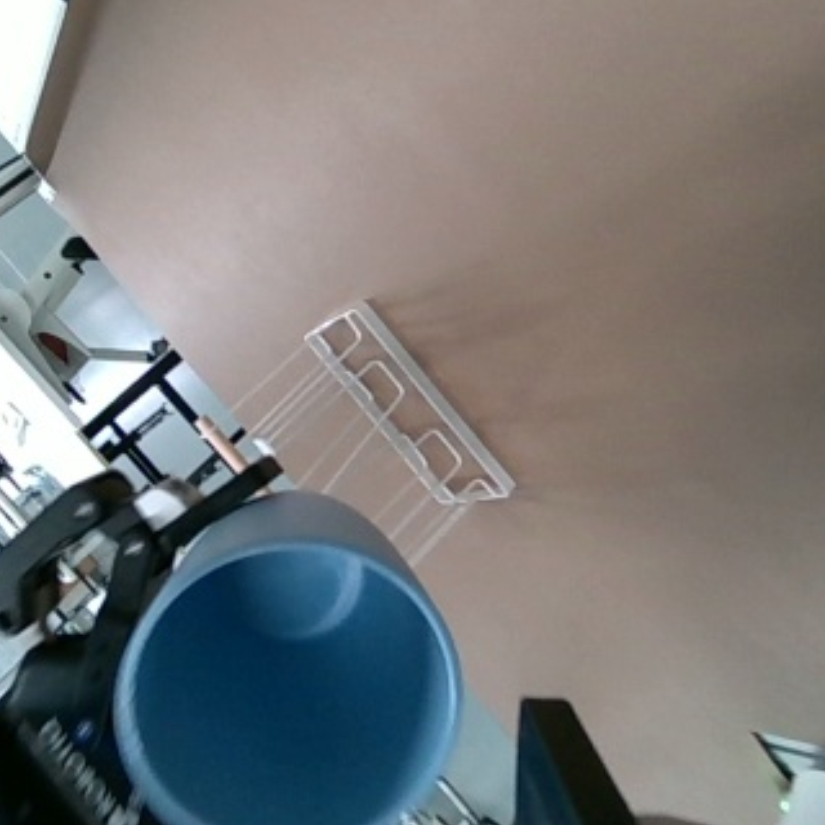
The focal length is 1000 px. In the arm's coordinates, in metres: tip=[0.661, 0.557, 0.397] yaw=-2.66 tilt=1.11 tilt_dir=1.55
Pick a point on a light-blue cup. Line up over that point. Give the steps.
Light-blue cup: pixel (290, 666)
Spot straight below the gripper: right of the picture
Error right in the picture ≈ -0.016 m
Error up in the picture ≈ -0.095 m
Picture right, in the arm's axes = (cos(yaw), sin(yaw)) = (cos(-2.66), sin(-2.66)) = (-0.886, -0.463)
Picture up, in the arm's axes = (-sin(yaw), cos(yaw)) = (0.463, -0.886)
Move = error right × picture right + error up × picture up = -0.016 × (-0.886, -0.463) + (-0.095) × (0.463, -0.886) = (-0.030, 0.092) m
Goal = tip + move = (0.661, 0.557) + (-0.030, 0.092) = (0.631, 0.649) m
Distance to move = √((-0.030)² + 0.092²) = 0.097 m
Already lined up (within 0.02 m)? 0.097 ≥ 0.02, so no
